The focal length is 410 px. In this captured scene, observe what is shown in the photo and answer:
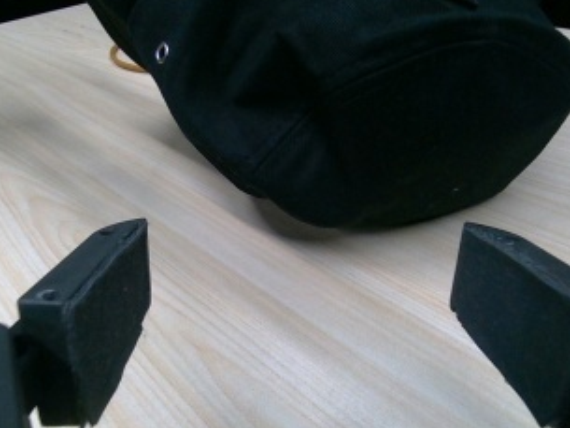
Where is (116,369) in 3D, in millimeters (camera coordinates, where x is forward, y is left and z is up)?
(78, 33, -30)

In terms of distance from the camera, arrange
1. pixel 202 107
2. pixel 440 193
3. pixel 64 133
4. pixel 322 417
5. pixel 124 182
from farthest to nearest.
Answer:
pixel 64 133 → pixel 124 182 → pixel 440 193 → pixel 202 107 → pixel 322 417

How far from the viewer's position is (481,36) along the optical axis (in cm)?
15.2

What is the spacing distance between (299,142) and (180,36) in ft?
0.21

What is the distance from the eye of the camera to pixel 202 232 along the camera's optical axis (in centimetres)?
21.8

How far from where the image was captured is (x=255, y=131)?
0.556 ft

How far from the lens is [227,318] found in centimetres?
17.7

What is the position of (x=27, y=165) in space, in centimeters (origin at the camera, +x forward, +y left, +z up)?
(27.2, 18.0, 3.4)

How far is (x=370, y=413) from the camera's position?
14.7 cm

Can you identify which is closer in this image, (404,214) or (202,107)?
(202,107)

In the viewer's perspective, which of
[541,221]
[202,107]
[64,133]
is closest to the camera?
[202,107]

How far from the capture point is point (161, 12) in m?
0.17

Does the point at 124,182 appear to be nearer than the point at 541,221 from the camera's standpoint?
No

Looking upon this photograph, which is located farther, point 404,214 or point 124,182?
point 124,182

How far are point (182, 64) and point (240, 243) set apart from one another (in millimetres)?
92

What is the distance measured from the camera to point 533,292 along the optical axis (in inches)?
3.02

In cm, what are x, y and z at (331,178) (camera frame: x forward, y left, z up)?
(17.4, -2.0, 1.5)

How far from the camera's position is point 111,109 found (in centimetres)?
33.4

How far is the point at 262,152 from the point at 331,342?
0.08m

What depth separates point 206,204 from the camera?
236mm

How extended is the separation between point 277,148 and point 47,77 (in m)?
0.34

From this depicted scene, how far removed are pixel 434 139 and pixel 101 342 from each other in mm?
148

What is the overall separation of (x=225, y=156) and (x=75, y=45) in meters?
0.41
